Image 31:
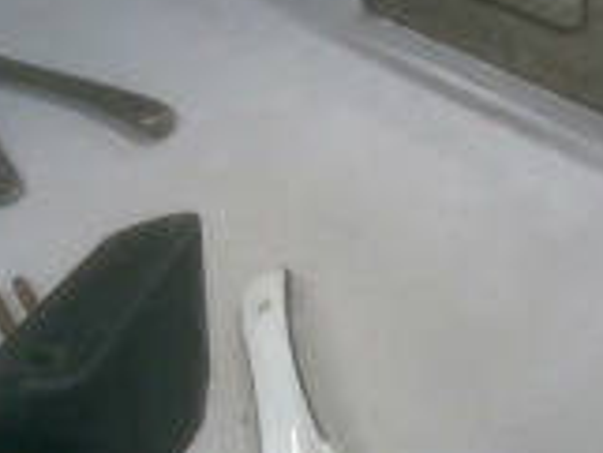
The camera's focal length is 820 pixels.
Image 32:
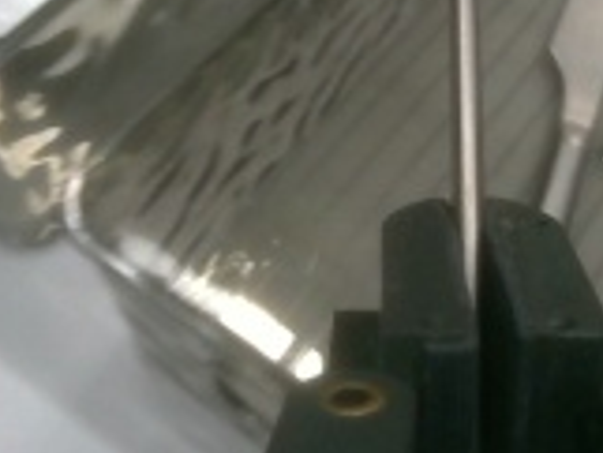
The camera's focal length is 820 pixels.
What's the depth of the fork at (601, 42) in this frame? 25.2 centimeters
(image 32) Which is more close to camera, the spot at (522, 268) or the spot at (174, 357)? The spot at (522, 268)
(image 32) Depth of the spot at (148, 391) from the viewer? 20.6 centimeters
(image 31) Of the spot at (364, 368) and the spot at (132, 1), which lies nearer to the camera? The spot at (364, 368)
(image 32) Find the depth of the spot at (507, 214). 9.5 centimeters
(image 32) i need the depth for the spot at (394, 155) 23.4 centimeters
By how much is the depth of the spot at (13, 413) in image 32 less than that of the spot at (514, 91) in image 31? 9.4 centimeters
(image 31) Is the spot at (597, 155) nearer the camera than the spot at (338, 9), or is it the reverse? The spot at (597, 155)
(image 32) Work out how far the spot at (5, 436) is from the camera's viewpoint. 20.1 centimeters
